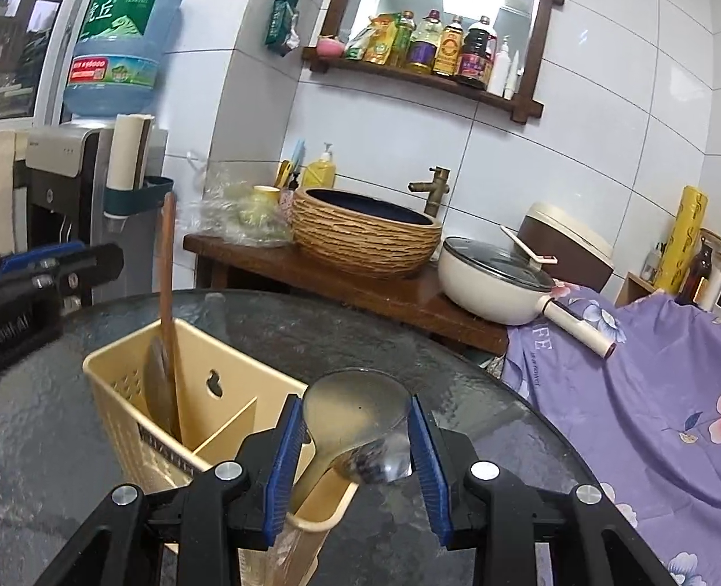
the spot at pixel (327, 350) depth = 500 millimeters.
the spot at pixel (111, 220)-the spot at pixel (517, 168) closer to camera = The spot at pixel (111, 220).
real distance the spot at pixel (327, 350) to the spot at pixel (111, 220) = 603 millimeters.
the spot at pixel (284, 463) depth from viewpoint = 83 millimeters.
